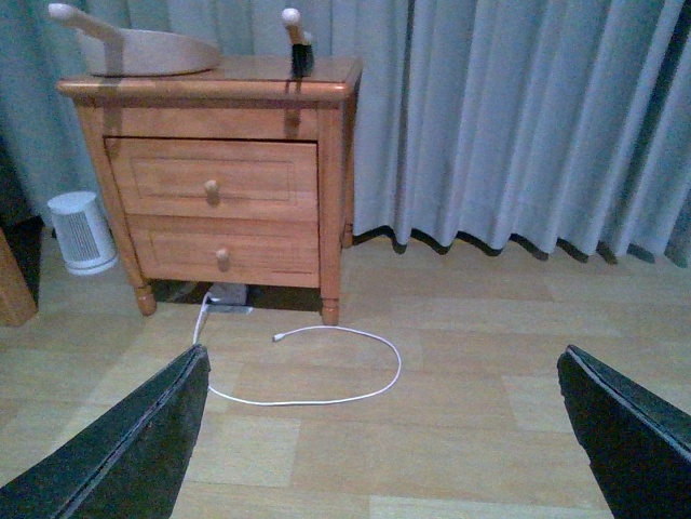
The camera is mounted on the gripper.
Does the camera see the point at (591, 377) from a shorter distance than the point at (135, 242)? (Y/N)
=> Y
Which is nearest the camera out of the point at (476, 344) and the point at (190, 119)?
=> point at (190, 119)
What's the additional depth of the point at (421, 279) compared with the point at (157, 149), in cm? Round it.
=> 36
